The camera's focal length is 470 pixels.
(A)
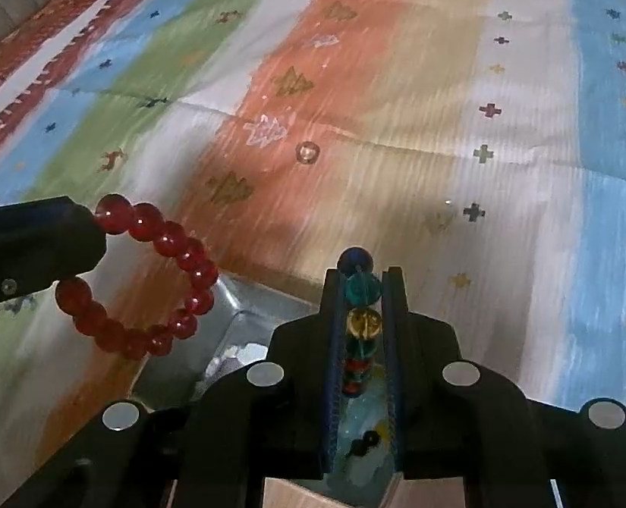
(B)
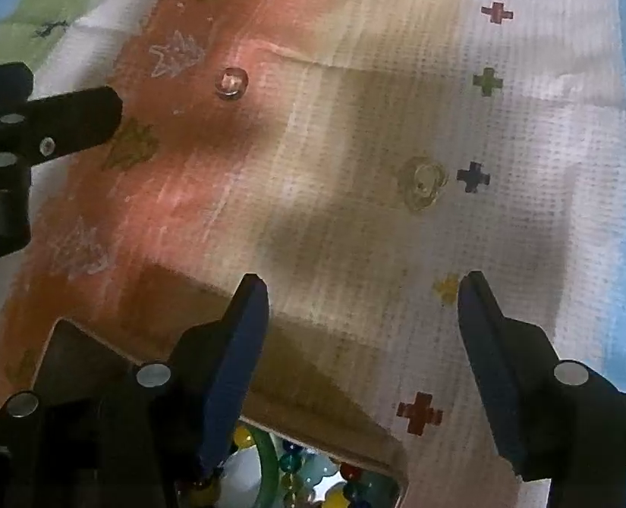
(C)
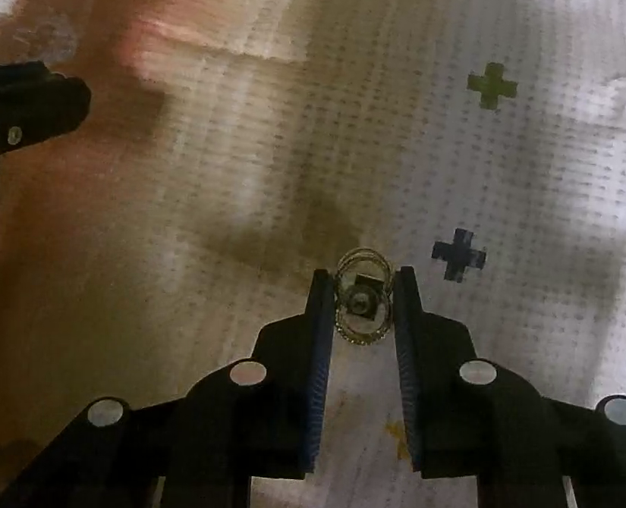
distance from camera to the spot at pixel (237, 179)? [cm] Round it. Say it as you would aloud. fifteen centimetres
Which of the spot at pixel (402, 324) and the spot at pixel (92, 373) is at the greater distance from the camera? the spot at pixel (92, 373)
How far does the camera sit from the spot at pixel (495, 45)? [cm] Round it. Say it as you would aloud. fourteen centimetres
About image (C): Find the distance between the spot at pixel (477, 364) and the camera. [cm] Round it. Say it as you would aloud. eight centimetres
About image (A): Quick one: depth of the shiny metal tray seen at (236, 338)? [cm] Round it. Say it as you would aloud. thirty centimetres
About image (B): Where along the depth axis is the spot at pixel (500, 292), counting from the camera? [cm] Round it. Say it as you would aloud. twenty centimetres
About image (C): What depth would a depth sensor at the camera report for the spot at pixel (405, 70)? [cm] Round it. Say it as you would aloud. fourteen centimetres
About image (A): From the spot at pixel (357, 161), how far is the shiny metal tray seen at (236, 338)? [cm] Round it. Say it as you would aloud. seventeen centimetres
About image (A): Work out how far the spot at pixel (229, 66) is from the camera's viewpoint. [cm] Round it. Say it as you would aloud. forty-six centimetres
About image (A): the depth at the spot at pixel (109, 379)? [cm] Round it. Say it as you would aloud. twenty-nine centimetres
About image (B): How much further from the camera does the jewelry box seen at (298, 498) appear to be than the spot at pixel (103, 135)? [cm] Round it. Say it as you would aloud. five centimetres
